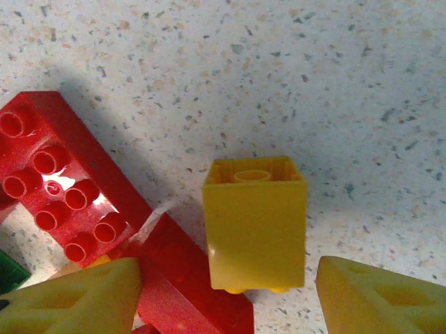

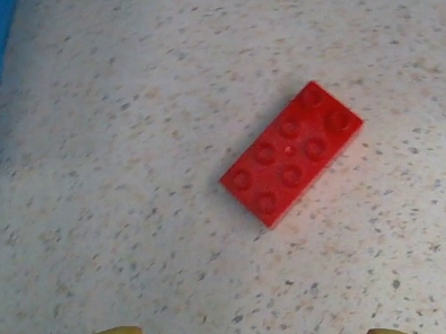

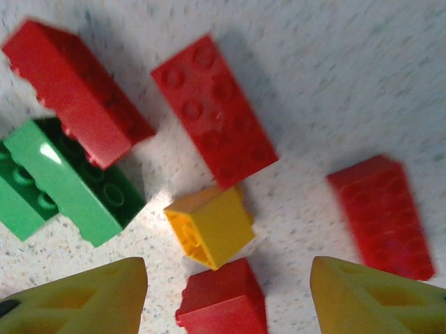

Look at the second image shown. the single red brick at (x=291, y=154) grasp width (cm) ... 3.2
